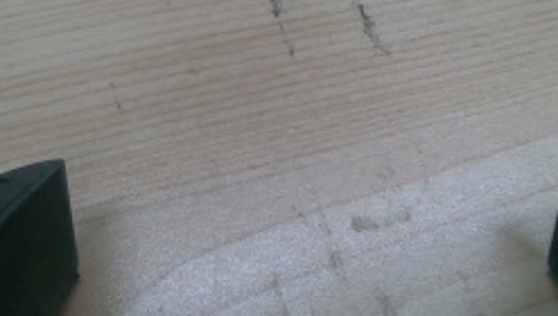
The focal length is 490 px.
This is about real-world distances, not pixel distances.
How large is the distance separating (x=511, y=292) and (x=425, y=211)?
0.02 m

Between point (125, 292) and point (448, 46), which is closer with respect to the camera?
point (125, 292)

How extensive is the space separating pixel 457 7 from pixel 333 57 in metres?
0.04

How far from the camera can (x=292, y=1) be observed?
126 mm

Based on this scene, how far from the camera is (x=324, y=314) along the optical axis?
0.306 ft

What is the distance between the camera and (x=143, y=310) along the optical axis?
0.09 meters

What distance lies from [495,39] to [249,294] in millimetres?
85

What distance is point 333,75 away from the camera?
116 mm

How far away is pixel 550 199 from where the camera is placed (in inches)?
4.09

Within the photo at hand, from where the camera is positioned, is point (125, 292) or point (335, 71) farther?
point (335, 71)

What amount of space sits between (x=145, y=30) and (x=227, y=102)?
0.03 meters

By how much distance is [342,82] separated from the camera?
11.5cm

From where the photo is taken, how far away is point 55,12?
0.12 m

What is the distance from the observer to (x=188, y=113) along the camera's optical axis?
4.37 inches

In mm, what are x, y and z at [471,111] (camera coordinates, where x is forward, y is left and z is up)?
(113, -44, 11)

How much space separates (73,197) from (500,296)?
0.288ft

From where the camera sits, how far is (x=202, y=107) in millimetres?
112

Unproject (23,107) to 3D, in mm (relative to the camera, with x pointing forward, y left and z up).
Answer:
(111, 59, 12)

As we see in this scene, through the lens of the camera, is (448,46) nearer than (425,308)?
No

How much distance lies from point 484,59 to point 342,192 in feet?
0.16

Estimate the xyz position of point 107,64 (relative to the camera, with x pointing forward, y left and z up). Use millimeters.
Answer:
(116, 42, 23)
